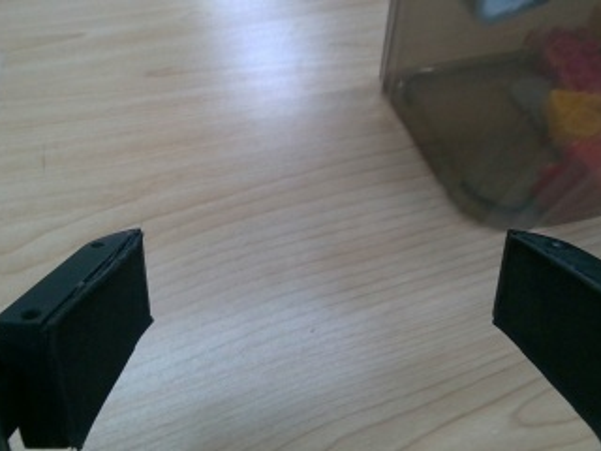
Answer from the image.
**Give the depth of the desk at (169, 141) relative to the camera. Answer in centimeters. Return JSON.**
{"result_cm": 20.6}

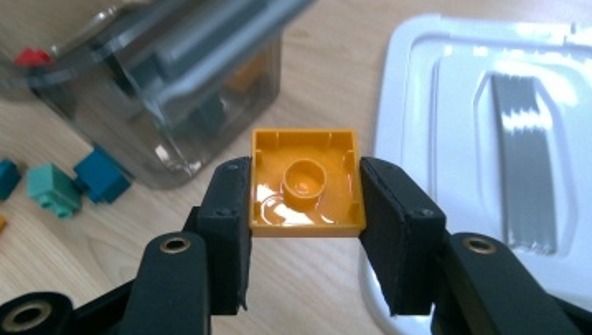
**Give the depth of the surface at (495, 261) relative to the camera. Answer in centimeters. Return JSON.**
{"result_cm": 6.4}

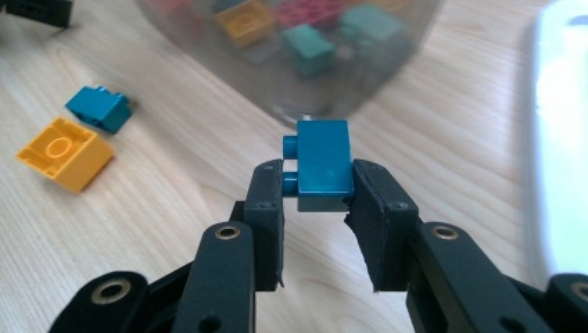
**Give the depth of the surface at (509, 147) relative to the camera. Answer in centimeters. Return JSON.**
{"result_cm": 17.0}

